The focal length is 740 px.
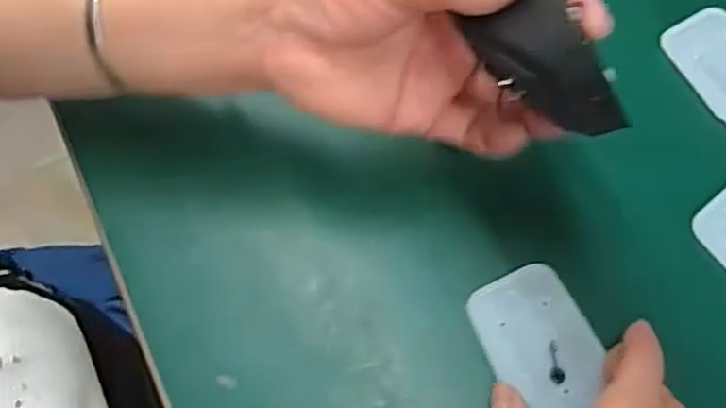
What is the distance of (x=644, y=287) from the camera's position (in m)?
0.336

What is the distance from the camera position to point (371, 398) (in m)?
0.316

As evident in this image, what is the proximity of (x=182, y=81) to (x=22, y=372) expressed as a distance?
0.116 m

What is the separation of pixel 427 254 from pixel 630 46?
149mm

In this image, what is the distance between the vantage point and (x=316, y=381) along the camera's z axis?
32.1 centimetres

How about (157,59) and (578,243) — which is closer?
(157,59)

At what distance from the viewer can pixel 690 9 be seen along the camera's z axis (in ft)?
1.208

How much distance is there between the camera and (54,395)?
26.4cm

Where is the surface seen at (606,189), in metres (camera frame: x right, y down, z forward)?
(0.117, -0.007, 0.344)

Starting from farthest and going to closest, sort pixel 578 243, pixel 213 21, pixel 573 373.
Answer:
pixel 578 243 > pixel 573 373 > pixel 213 21

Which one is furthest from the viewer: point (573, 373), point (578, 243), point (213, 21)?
point (578, 243)

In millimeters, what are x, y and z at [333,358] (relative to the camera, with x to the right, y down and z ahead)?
(-12, 67, 324)

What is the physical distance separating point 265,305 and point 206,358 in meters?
0.033

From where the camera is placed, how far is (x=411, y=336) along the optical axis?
1.071 ft

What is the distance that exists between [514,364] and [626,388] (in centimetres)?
5.9

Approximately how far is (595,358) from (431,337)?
0.232 feet

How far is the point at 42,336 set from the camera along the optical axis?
0.268 m

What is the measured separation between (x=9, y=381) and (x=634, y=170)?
0.889ft

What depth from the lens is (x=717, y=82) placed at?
0.351m

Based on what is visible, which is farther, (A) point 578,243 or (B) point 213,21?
(A) point 578,243

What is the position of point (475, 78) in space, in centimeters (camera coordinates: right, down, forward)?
(4.3, -4.8, 27.6)

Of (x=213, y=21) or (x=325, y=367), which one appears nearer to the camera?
(x=213, y=21)

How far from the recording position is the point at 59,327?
0.282m
